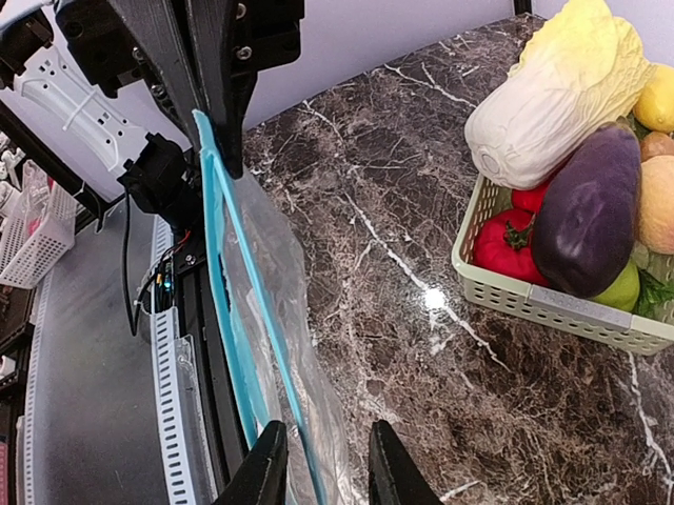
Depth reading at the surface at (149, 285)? About 489 mm.
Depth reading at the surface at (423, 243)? About 368 mm.
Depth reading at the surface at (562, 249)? About 190 mm.
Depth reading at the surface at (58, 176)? About 571 mm.
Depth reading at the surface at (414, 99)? About 500 mm.
